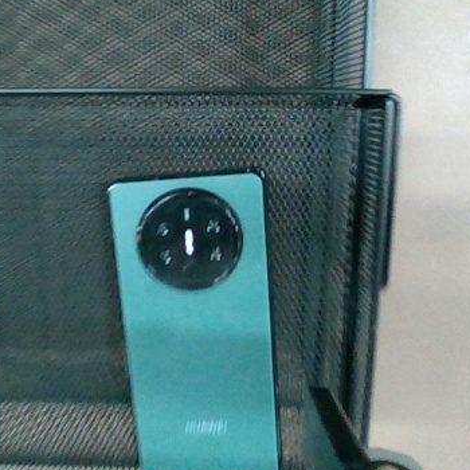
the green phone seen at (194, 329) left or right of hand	right
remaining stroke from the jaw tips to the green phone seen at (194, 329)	7.9 centimetres
